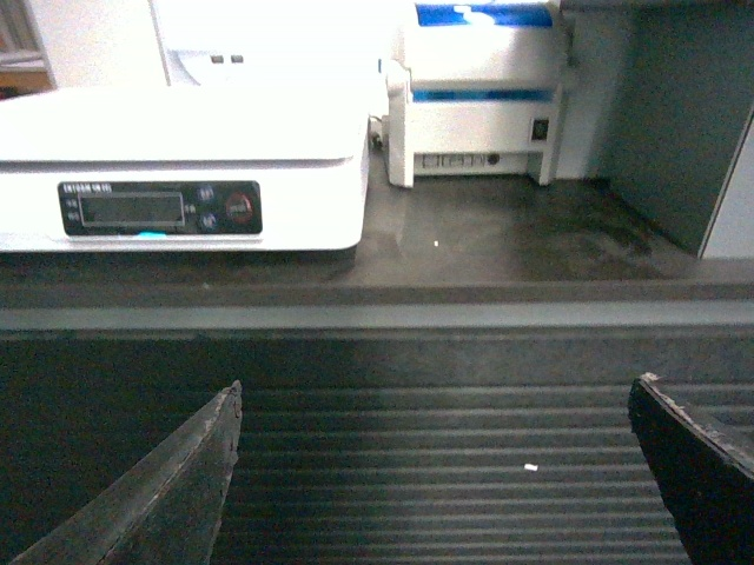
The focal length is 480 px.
Input: Let me know the depth of the scale at 178,165.
Output: 30.2 cm
Input: In the direction the fingers point, how far is the white-and-blue printer at 477,88 ahead of the jaws?
Output: 41.0 cm
Input: Please tell me if, in the camera image, the end effector must shift up or down to be aimed at the white-and-blue printer at 477,88.
Output: up
Input: What direction, left or right, puts the gripper in line with the white-and-blue printer at 477,88?
Output: right
Input: Horizontal alignment with the scale at 178,165 requires moving which way, left or right?
Output: left
